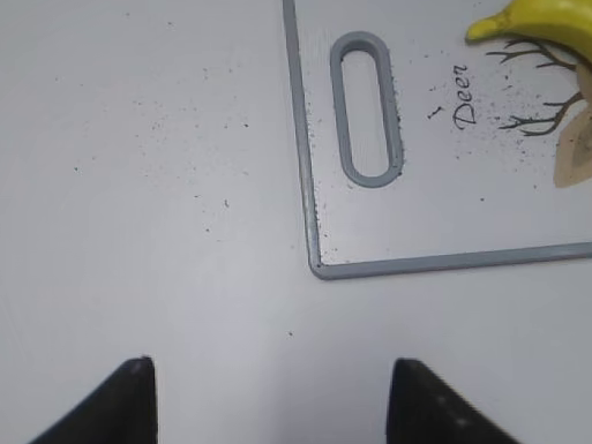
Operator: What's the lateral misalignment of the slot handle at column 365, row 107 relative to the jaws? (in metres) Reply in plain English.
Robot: Lining my fingers up with the slot handle at column 365, row 107 takes a sideways move of 0.065 metres to the right.
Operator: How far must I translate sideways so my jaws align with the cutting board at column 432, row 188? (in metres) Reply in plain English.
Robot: The lateral shift required before the jaws line up with the cutting board at column 432, row 188 is 0.105 metres to the right.
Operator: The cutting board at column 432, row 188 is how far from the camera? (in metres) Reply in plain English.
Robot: From the viewpoint of this photo, the cutting board at column 432, row 188 is 0.365 metres away.
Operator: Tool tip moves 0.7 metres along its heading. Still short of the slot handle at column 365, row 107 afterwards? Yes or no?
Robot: no
